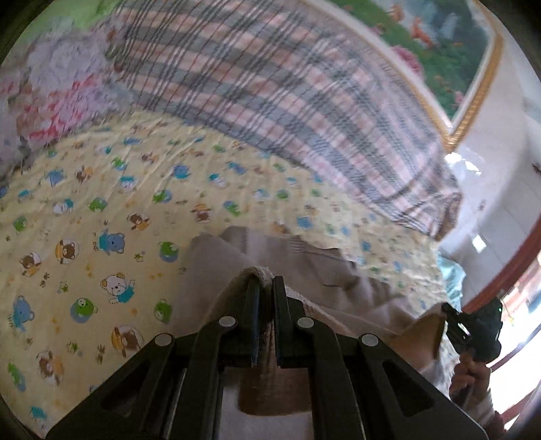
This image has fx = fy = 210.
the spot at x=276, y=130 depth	42.2 cm
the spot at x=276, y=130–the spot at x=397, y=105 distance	34.0 cm
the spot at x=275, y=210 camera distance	35.5 cm
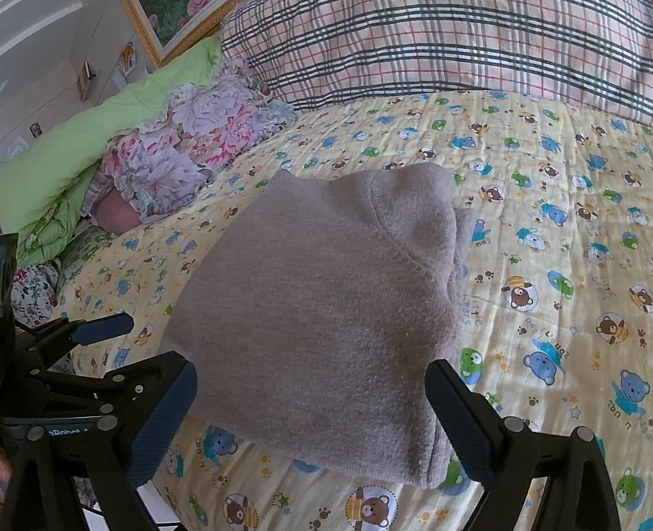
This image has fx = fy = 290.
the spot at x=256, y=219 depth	28.0 cm
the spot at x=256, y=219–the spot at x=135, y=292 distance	25.0 cm
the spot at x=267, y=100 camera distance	64.2 cm
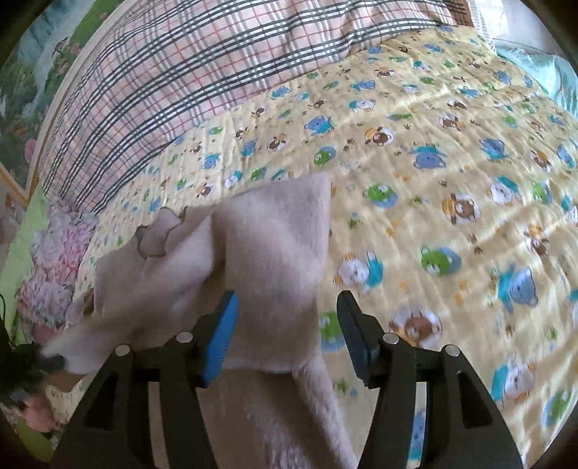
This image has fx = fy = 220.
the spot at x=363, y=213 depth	17.0 cm
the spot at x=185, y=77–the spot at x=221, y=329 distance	46.0 cm
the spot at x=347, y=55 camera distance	30.3 cm
